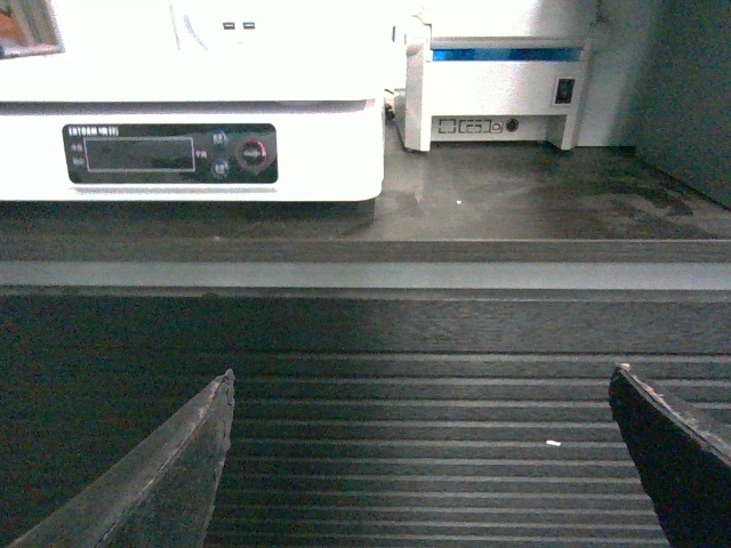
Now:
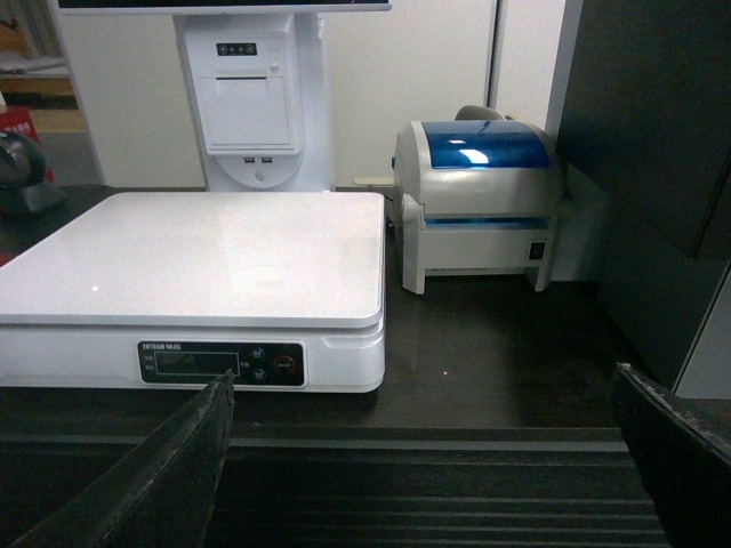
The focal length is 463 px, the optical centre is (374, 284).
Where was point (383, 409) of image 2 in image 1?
[380, 227]
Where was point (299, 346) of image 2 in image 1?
[271, 127]
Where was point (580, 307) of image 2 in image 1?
[617, 160]
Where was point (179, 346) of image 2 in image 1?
[117, 130]
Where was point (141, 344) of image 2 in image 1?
[66, 128]
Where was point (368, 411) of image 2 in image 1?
[361, 229]
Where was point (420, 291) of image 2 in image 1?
[426, 147]
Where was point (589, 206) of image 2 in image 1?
[630, 33]
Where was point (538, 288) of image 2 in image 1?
[565, 145]
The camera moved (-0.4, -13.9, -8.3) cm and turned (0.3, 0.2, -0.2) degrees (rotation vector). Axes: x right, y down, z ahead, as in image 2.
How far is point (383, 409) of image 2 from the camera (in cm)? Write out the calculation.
Match in image 1: (380, 227)
Lens distortion: small
Without the rotation = (380, 227) rotated by (-0.3, -0.2, 0.2) degrees = (379, 229)
Shift in y = 229 - 409 = -180 px
Pixels from centre = 229 - 284 = -55 px
Depth = (focal length · move down - pixels from centre · move ahead) / shift = (463 · (-13.9) - (-55) · (-8.3)) / (-180) = (-6435.7 - 456.5) / (-180) = -6892.2 / (-180) = 38.3 cm
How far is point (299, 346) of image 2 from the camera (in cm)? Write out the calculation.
Match in image 1: (271, 127)
Lens distortion: small
Without the rotation = (271, 127) rotated by (-0.3, -0.2, 0.2) degrees = (270, 129)
Shift in y = 129 - 346 = -217 px
Pixels from centre = 129 - 284 = -155 px
Depth = (focal length · move down - pixels from centre · move ahead) / shift = (463 · (-13.9) - (-155) · (-8.3)) / (-217) = (-6435.7 - 1286.5) / (-217) = -7722.2 / (-217) = 35.6 cm
